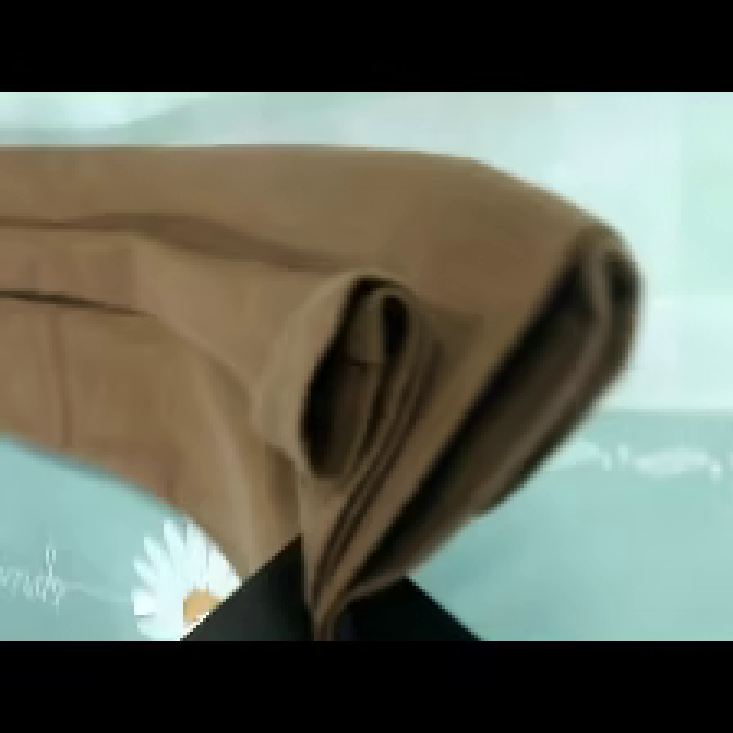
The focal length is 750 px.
Point (x=623, y=593) has a depth from the camera of 28.2 cm.
Comparing how far point (x=649, y=201) and point (x=616, y=567) are from the camera, the farther is point (x=616, y=567).
Point (x=649, y=201) lies at a distance from point (x=639, y=387) of about 6.2 cm.
